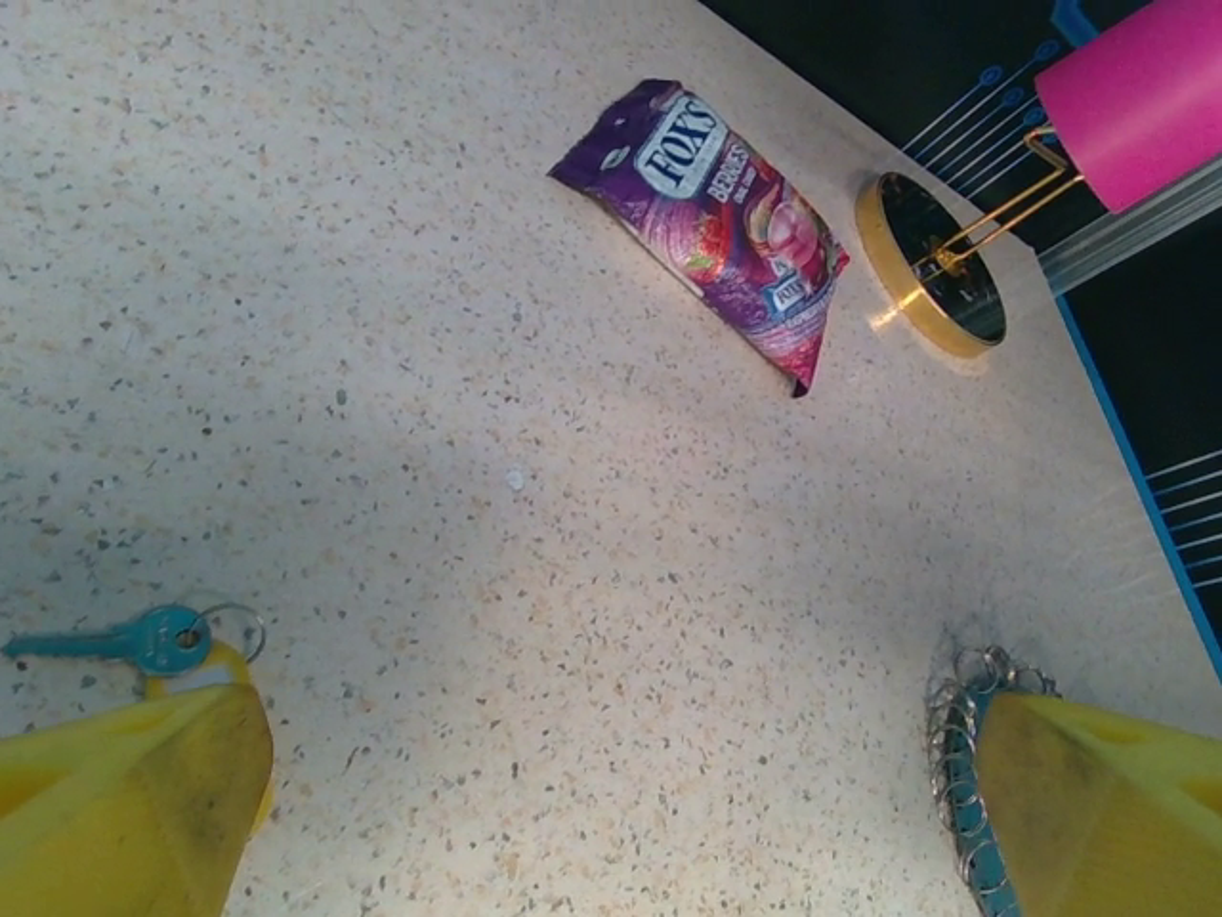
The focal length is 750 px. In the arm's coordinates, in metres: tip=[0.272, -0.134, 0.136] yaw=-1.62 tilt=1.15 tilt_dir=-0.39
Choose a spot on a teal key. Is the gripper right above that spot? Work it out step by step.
Teal key: at (105, 640)
Going straight down, the gripper lands at: (307, 819)
Gap right in the image ≈ -0.054 m
Gap up in the image ≈ 0.033 m
Image right, in the arm's axes = (cos(yaw), sin(yaw)) = (cos(-1.62), sin(-1.62)) = (-0.049, -0.999)
Image up, in the arm's axes = (-sin(yaw), cos(yaw)) = (0.999, -0.049)
Move = gap right × image right + gap up × image up = -0.054 × (-0.049, -0.999) + 0.033 × (0.999, -0.049) = (0.036, 0.052) m
Goal = tip + move = (0.272, -0.134) + (0.036, 0.052) = (0.308, -0.082) m
Distance to move = √(0.036² + 0.052²) = 0.063 m
Lined up (within 0.02 m)? 0.063 ≥ 0.02, so no
